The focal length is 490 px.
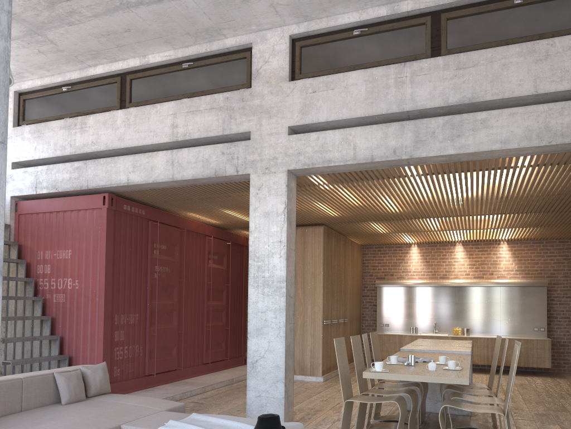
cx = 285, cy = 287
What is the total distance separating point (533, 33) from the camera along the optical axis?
533 centimetres

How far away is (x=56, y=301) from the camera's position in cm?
768

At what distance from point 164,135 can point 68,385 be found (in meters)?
3.68

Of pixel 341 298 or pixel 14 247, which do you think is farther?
pixel 341 298

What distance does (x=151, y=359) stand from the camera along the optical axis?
838 centimetres

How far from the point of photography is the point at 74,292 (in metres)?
7.55

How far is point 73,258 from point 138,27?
3446 millimetres

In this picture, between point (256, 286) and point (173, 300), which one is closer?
point (256, 286)

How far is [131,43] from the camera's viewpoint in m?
6.76

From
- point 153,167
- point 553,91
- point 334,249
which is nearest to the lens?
point 553,91

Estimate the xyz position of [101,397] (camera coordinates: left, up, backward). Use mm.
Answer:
(2050, -1215, -5455)

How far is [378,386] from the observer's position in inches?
241

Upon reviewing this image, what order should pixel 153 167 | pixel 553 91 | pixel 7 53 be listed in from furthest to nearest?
pixel 153 167 > pixel 553 91 > pixel 7 53

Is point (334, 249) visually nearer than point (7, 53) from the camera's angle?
No

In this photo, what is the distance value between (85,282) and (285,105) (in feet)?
13.1

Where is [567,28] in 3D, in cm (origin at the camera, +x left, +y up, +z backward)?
(-300, 276, -521)

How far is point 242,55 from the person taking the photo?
6.59 metres

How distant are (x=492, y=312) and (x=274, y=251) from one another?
801 centimetres

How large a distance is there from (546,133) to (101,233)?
6.01m

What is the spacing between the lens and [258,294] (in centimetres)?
629

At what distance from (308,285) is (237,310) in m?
2.16

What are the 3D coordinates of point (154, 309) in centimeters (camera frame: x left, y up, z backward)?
(227, -37, -844)

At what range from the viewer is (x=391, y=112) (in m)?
5.75
